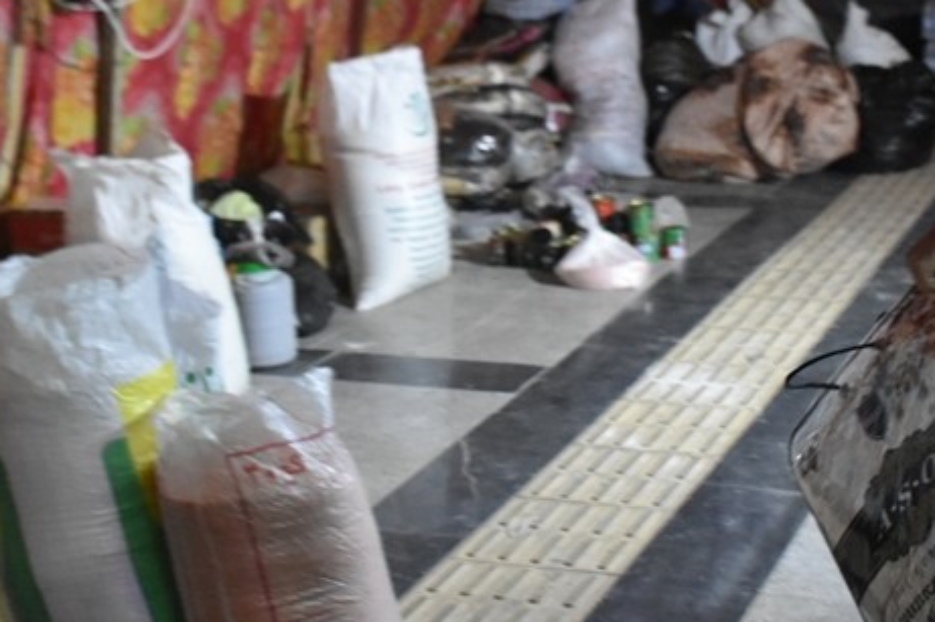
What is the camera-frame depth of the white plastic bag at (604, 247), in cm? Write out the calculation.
Edge pixels: (553, 267), (654, 267)
Actual size across the line of sight: about 30.4 cm
Size in pixels = 654 - 553 = 101 px
Focal length: about 1700 px
Depth = focal length * actual size / size in pixels = 1700 * 30.4 / 101 = 511.7 cm
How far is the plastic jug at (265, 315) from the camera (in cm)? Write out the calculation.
Edge pixels: (259, 263), (280, 367)
Actual size across the line of sight: about 27.1 cm
Size in pixels = sqrt((280 - 259)^2 + (367 - 263)^2) = 106 px
Depth = focal length * actual size / size in pixels = 1700 * 27.1 / 106 = 434.6 cm
